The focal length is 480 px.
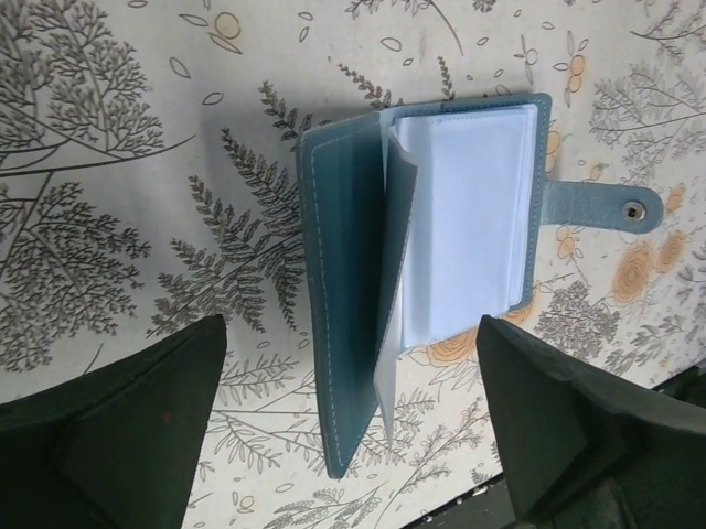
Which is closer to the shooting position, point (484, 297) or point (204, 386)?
point (204, 386)

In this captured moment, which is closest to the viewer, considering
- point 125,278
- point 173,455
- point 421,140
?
point 173,455

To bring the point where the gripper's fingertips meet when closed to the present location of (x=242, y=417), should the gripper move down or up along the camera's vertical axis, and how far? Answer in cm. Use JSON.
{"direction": "down", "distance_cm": 3.9}

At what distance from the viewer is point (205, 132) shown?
147 mm

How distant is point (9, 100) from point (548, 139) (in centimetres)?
20.8

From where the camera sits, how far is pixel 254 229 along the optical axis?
164 mm

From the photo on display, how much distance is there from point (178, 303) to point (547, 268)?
18.7 cm

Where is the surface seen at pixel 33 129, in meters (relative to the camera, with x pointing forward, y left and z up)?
(0.125, 0.084, 0.036)

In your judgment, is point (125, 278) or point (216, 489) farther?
point (216, 489)

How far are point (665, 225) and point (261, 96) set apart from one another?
0.902 ft

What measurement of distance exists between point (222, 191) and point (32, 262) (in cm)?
5.7

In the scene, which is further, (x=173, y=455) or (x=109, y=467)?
(x=173, y=455)

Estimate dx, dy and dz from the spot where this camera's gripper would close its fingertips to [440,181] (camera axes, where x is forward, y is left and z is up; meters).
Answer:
(0.032, -0.033, 0.052)

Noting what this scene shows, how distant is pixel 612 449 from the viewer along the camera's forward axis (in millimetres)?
69

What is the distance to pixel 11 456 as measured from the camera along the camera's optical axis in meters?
0.056

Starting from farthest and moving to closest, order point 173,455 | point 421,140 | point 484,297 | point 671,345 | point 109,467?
point 671,345 > point 484,297 > point 421,140 > point 173,455 > point 109,467

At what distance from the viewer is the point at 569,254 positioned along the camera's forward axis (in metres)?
0.257

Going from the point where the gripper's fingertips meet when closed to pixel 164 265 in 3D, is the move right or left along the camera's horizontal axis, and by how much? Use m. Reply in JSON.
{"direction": "left", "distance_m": 0.060}

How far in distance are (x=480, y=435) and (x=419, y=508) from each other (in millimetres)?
52

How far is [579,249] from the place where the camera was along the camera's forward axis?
0.855 feet

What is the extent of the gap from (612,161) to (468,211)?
115mm

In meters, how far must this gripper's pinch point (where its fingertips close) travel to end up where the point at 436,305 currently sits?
0.062

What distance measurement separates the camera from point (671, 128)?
271 mm

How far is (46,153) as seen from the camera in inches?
5.05

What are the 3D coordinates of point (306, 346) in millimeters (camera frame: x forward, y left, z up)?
(189, 19, -33)

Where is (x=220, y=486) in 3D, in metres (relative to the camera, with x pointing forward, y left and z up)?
(0.187, 0.053, -0.088)

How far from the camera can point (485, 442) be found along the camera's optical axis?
10.61 inches
